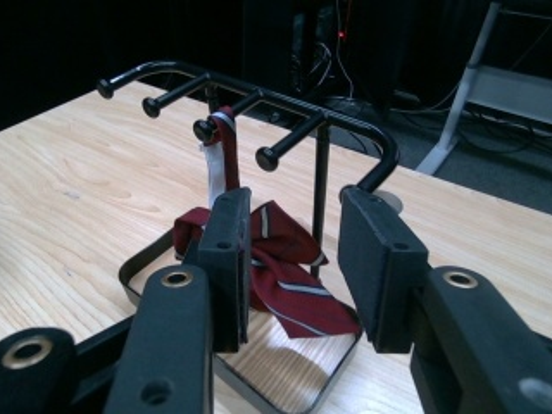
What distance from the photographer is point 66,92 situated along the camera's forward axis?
1166mm

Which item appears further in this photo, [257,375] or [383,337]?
[257,375]

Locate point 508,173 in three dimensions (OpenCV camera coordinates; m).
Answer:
(0.962, -0.140, 1.578)

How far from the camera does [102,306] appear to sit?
331mm

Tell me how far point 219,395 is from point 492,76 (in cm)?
156.5

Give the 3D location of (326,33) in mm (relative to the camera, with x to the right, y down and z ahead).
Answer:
(250, -858, 1857)

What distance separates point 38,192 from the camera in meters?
0.45

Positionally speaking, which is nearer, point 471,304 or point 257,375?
point 471,304

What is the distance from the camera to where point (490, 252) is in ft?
1.25

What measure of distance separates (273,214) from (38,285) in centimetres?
27.5

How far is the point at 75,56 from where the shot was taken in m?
1.14

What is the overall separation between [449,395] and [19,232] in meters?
0.46

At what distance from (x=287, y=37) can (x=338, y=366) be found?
1462 millimetres

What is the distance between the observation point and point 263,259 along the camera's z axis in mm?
244

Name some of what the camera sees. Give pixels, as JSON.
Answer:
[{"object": "tie", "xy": [288, 259]}]

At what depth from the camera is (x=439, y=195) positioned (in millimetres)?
451

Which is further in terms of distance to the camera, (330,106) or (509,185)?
(330,106)

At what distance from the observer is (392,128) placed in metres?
1.83
